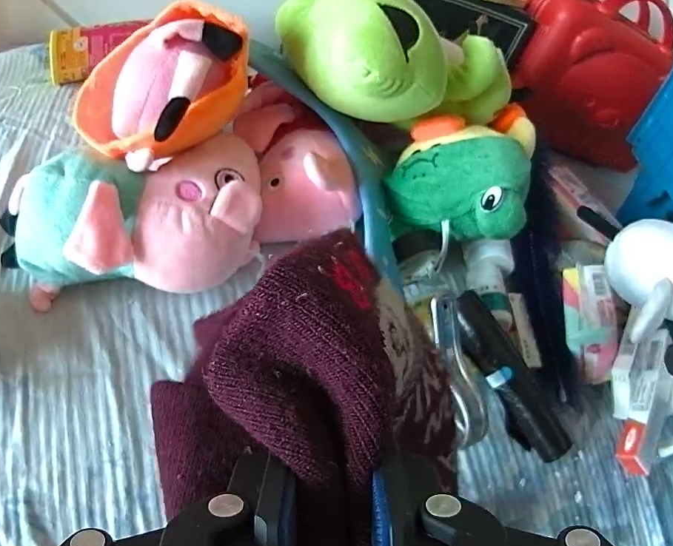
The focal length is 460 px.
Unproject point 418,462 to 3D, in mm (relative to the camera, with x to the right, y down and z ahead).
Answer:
(18, 42, 94)

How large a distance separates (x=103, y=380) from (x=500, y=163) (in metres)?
0.318

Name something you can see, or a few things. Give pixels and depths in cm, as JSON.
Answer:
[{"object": "maroon ribbed knit beanie", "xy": [300, 356], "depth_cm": 10.0}]

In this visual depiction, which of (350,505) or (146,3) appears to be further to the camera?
(146,3)

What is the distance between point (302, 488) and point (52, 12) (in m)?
0.696

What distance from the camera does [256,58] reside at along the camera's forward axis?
0.318 metres

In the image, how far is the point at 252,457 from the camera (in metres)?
0.092

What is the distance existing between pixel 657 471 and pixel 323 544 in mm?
428

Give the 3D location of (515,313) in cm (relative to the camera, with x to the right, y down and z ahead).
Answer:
(15.4, 3.3, 37.2)

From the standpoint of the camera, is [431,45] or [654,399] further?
[654,399]

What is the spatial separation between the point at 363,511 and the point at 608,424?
375mm

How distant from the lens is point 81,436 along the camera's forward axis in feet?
0.802

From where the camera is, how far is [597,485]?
315mm

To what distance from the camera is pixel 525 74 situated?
522 millimetres

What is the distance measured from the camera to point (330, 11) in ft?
0.932

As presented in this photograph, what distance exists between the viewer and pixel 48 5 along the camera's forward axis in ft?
1.538

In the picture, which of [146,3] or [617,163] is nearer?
[146,3]

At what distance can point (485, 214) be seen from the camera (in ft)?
1.007
